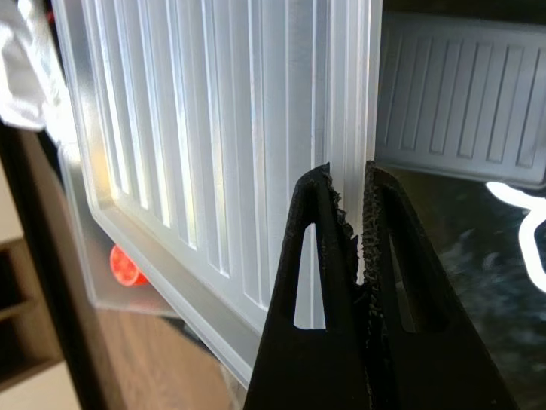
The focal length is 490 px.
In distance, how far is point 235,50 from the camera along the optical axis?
18.3 centimetres

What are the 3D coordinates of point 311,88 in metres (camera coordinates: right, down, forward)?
(0.013, -0.038, 0.158)

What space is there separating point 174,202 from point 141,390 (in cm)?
127.5

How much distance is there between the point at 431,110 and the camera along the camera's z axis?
14.22 inches

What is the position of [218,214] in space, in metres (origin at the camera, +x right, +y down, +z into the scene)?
(-0.024, 0.004, 0.221)

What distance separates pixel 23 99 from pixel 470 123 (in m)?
0.478

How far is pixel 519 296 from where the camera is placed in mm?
357

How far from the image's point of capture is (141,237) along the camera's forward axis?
0.972 feet

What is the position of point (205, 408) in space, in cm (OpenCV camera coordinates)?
(-16.6, 50.8, 122.8)

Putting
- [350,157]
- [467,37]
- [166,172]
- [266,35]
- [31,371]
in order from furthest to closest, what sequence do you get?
[31,371] > [467,37] > [166,172] > [266,35] > [350,157]

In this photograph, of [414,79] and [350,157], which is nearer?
[350,157]

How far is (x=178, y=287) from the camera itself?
0.242 metres

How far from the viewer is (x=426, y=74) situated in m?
0.358

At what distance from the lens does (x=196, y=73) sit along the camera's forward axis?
21.1 cm

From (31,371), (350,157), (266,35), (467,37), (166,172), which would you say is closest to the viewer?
(350,157)

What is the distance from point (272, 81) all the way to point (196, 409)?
123.1 centimetres

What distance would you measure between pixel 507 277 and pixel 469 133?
0.113 metres

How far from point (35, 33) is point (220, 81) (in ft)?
1.447

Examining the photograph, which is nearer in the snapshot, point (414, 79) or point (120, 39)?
point (120, 39)

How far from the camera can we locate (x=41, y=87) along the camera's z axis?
22.20 inches

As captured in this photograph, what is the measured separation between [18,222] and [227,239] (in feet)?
4.373

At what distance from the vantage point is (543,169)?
0.329 meters

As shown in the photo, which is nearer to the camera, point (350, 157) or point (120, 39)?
point (350, 157)
